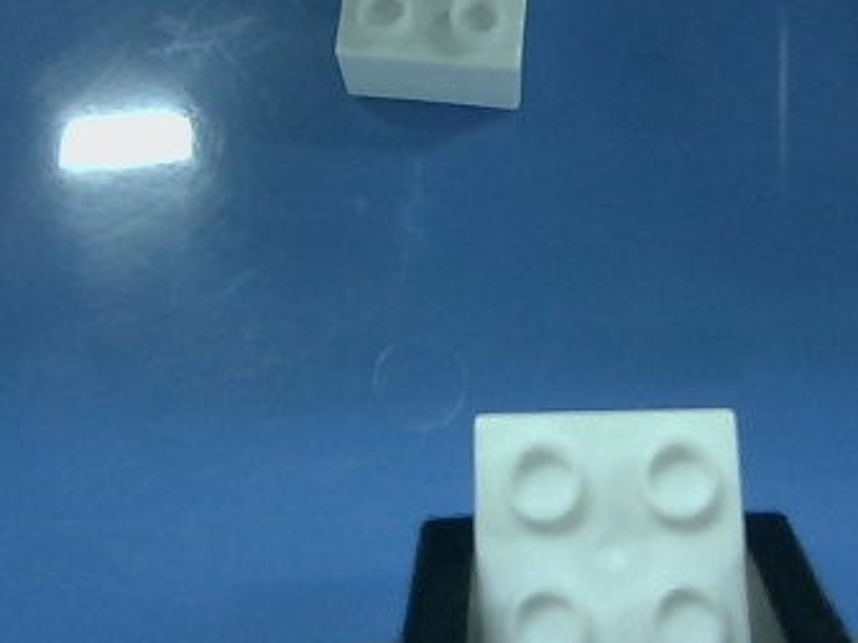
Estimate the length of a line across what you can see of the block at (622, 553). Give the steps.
Real span ≈ 3.1 cm
Endpoints: (476, 553), (744, 553)
Apparent span = 744 − 476 = 268 px
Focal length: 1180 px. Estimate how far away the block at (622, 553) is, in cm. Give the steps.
Depth = focal length × real span ÷ apparent span = 1180 × 3.1 ÷ 268 = 13.6 cm
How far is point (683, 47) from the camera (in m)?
0.22
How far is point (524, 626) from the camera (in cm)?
13.1
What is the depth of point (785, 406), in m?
0.20
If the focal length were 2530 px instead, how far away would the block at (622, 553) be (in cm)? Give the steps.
Depth = focal length × real span ÷ apparent span = 2530 × 3.1 ÷ 268 = 29.3 cm
